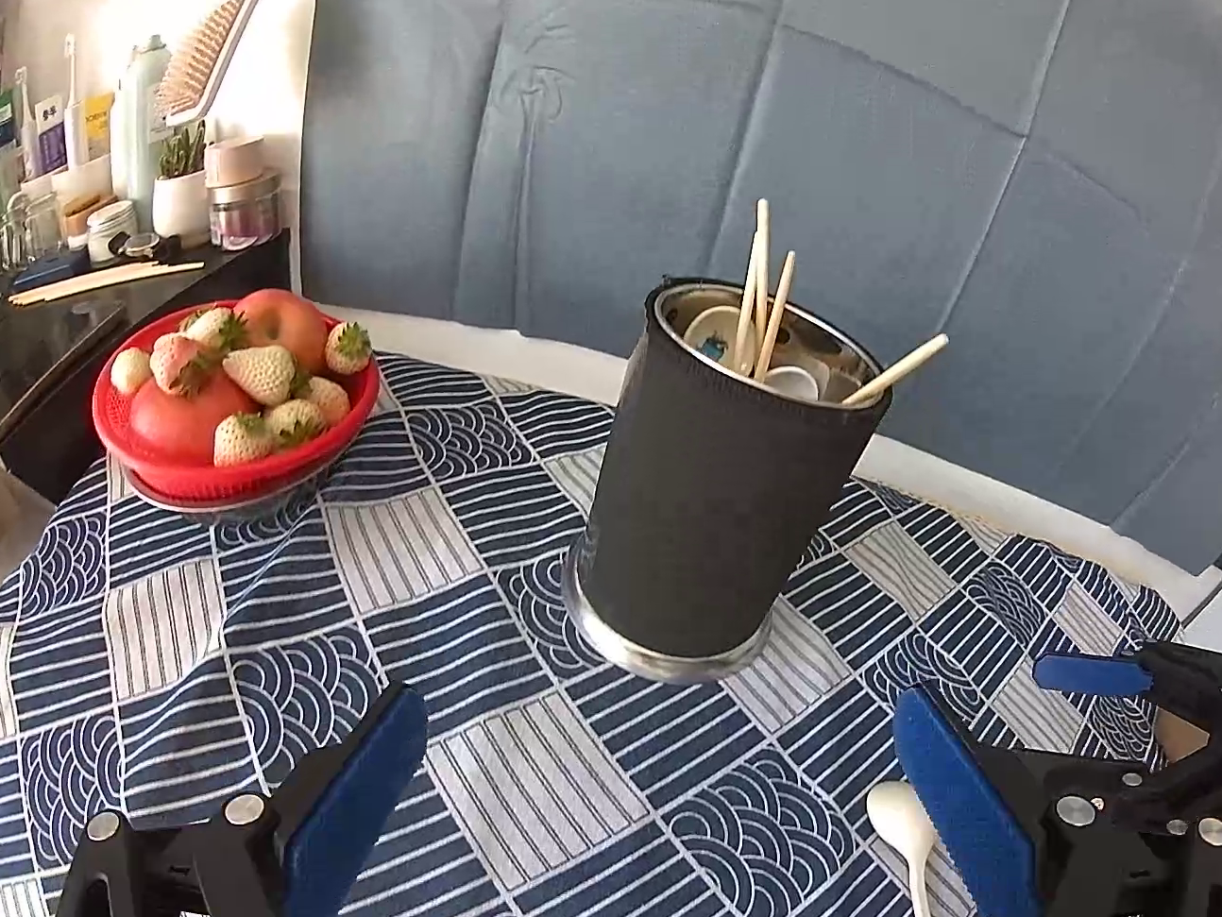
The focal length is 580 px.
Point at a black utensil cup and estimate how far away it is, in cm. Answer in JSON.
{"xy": [719, 483], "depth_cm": 21.0}
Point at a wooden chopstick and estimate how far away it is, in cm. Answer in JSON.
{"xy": [934, 346], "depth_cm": 18.4}
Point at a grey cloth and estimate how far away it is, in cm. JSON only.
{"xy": [1013, 132], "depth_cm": 30.3}
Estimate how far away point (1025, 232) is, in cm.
35.4
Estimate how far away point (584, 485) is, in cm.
36.8
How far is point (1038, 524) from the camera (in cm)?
51.7
